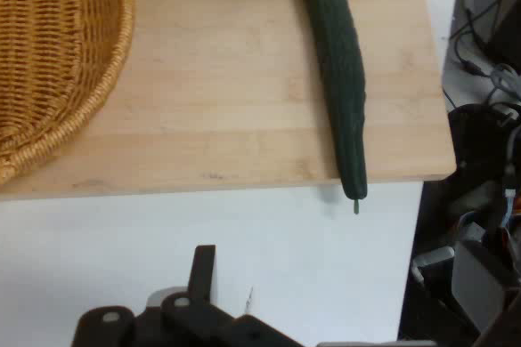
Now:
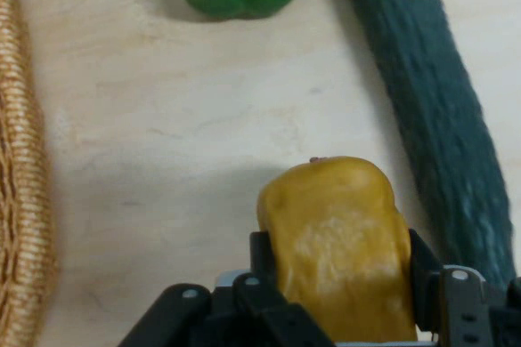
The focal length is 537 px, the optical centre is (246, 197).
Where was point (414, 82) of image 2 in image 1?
[325, 16]
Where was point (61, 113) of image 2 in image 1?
hidden
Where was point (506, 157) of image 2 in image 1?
[370, 72]
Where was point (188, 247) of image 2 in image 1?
[188, 89]
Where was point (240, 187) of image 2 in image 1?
[223, 63]
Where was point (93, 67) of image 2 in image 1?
out of view
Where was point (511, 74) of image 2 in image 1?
[378, 31]
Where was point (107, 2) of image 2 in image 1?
out of view
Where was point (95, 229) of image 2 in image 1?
[135, 70]
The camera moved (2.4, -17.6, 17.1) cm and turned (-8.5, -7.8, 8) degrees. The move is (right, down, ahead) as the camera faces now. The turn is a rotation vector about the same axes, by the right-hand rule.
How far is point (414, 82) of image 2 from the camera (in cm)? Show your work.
In image 1: (325, 16)
Lens distortion: small
Without the rotation = (325, 16) rotated by (8.5, 7.8, -8) degrees = (375, -100)
Shift in y = -100 - 82 = -182 px
Pixels from centre = -100 - 197 = -297 px
Depth = (focal length · move down - pixels from centre · move ahead) / shift = (537 · (-17.6) - (-297) · 17.1) / (-182) = (-9451.2 - (-5078.7)) / (-182) = -4372.5 / (-182) = 24.0 cm
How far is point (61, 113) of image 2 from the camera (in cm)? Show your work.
In image 1: hidden, so can't triangulate
Depth by eye ≈ 27.3 cm
